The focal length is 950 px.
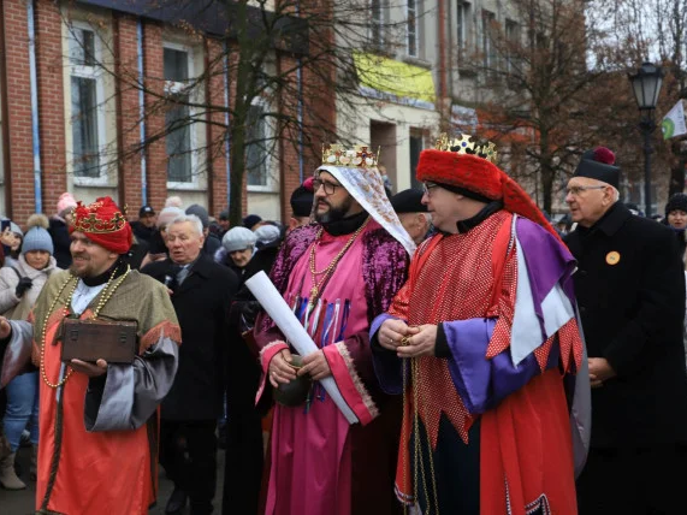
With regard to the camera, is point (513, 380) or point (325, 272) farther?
point (325, 272)

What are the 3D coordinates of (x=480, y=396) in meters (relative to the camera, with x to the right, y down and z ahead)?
(0.51, 0.51, 3.50)

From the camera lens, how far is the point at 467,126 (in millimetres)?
19125

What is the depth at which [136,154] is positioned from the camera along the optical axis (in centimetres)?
1348

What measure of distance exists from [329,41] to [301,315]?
9.98 m

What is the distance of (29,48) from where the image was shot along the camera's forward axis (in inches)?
533

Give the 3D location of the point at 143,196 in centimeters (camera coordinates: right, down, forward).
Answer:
(-326, -99, 1552)

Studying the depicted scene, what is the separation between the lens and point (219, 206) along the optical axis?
17.2 meters

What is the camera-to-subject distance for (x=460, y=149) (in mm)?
3753

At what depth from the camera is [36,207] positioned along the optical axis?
1369 cm

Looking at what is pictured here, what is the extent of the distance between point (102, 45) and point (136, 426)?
11168mm

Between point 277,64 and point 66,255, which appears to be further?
point 277,64

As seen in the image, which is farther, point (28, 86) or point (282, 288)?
point (28, 86)

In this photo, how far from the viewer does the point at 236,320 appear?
5484 mm

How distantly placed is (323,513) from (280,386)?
599mm

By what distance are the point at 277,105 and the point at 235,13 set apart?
141 cm

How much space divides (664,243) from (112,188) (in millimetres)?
11901

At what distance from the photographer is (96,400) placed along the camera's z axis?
4.62 m

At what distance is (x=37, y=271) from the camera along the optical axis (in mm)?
7652

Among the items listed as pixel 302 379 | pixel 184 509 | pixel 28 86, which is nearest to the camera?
pixel 302 379

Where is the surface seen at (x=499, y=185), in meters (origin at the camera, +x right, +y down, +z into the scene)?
(0.62, -0.28, 3.76)

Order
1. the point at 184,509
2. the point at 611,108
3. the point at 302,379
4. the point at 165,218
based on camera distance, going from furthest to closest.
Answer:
the point at 611,108 → the point at 165,218 → the point at 184,509 → the point at 302,379

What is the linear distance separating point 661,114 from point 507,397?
1955 centimetres
